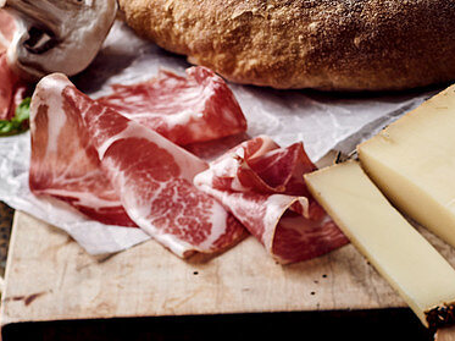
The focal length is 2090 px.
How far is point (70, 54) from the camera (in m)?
0.690
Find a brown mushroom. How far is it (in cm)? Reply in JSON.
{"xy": [56, 18], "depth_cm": 69.2}
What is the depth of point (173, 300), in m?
0.603
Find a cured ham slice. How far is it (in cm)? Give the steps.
Location: (123, 171)
Opposite edges: (32, 113), (231, 245)
Apparent size = sqrt((231 - 32)**2 + (245 - 113)**2) = 239 px
Real size ~ 7.3 cm
Distance = focal length * real size / apparent size = 2090 * 7.3 / 239 = 63.8 cm
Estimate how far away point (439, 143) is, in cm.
63.7
